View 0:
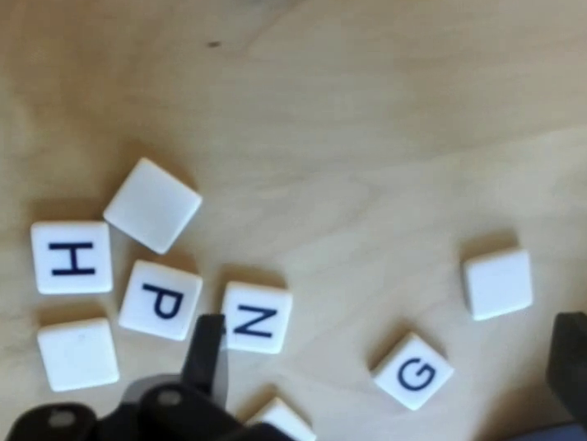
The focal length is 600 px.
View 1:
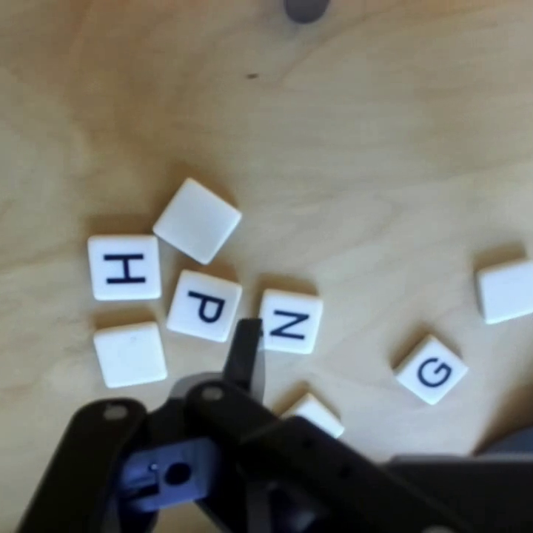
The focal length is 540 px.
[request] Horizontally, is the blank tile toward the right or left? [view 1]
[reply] Left
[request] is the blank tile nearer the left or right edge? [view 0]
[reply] Left
